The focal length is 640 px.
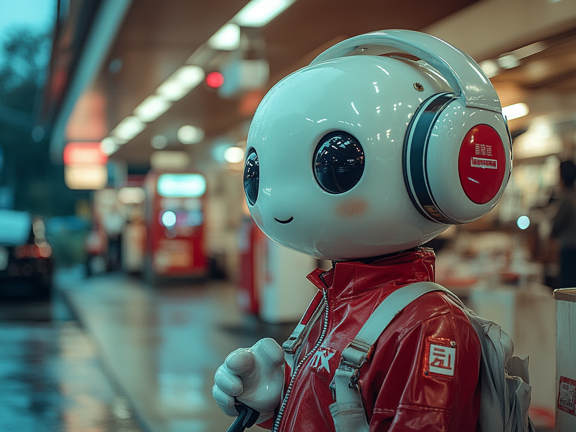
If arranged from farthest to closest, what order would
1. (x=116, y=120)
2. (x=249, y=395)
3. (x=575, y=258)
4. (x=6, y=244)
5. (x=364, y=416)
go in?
(x=116, y=120) → (x=6, y=244) → (x=575, y=258) → (x=249, y=395) → (x=364, y=416)

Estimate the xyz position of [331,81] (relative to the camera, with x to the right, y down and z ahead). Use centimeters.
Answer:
(12, -37, 176)

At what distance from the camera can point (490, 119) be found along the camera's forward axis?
66.8 inches

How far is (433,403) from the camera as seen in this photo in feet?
4.96

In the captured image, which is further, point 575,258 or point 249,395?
point 575,258

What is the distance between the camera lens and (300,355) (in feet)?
6.37

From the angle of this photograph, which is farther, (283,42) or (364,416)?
(283,42)

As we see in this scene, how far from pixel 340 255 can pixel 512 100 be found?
580 cm

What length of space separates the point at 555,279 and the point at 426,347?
597 cm

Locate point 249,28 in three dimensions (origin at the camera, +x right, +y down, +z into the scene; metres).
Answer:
(-0.40, -1.96, 6.72)

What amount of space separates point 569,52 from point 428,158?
437 cm

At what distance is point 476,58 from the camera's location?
569cm

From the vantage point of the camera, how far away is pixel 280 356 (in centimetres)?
200

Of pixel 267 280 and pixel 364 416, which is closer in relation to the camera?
pixel 364 416

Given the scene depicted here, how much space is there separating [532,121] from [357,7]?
9.26 feet

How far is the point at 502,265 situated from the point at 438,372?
5027 millimetres

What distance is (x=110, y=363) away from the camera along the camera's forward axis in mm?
5897

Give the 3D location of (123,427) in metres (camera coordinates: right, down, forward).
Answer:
(-1.12, 1.43, 4.34)

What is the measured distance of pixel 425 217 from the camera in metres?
1.72

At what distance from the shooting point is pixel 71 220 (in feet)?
120

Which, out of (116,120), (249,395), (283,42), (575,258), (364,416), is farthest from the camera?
(116,120)

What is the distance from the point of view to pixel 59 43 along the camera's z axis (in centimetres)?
892

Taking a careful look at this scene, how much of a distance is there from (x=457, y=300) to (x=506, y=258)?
5.00m
